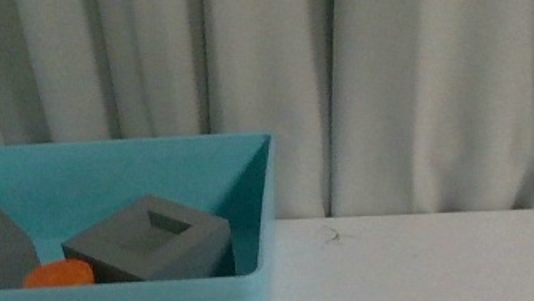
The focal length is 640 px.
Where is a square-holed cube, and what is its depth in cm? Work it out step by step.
Position in the image: (159, 237)
Edge pixels: (67, 241), (229, 235)
Apparent size = √((229 - 67)² + (241 - 235)²) = 162 px
Actual size ≈ 11.9 cm
Distance from the camera = focal length · actual size / apparent size = 640 · 11.9 / 162 = 47.0 cm
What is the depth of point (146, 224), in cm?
50.6
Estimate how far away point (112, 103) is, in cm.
59.1
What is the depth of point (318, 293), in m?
0.546
